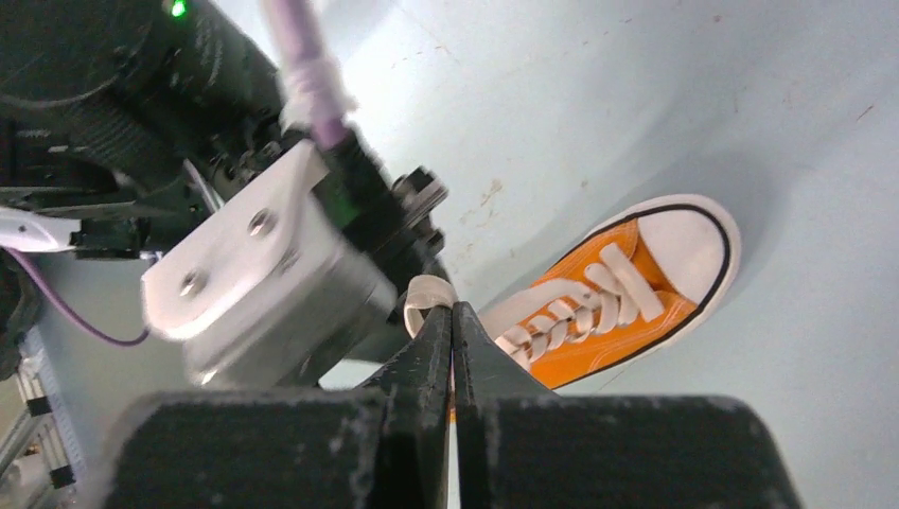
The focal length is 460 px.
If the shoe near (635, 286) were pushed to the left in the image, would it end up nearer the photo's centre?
Yes
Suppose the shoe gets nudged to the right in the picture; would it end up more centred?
No
